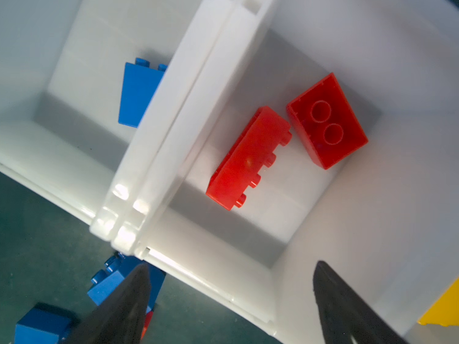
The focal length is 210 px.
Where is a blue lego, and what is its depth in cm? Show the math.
Location: (142, 78)
Edges: (129, 125), (147, 61)
Size in pixels = sqrt((147 - 129)**2 + (125 - 61)**2) = 66 px
True size ~ 4.2 cm
Distance = focal length * true size / size in pixels = 210 * 4.2 / 66 = 13.4 cm
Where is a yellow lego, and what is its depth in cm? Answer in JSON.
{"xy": [448, 312], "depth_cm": 14.5}
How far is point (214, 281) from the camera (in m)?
0.13
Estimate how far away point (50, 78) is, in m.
0.15
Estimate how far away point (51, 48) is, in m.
0.14
